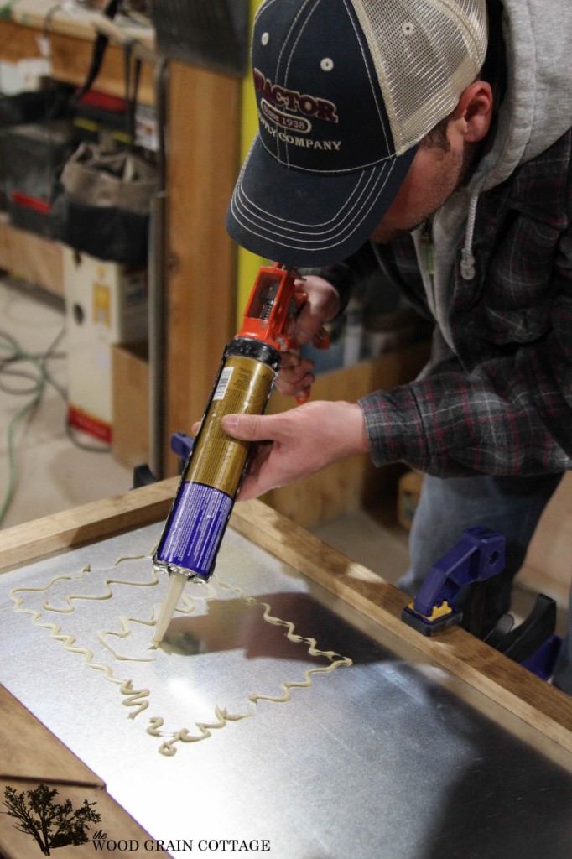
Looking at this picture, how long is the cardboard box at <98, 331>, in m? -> 0.34m
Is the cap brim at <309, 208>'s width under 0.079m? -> no
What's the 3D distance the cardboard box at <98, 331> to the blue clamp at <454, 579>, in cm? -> 154cm
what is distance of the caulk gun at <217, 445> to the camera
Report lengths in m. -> 1.34m
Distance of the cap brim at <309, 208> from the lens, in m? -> 1.31m
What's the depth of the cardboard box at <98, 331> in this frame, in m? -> 2.82m
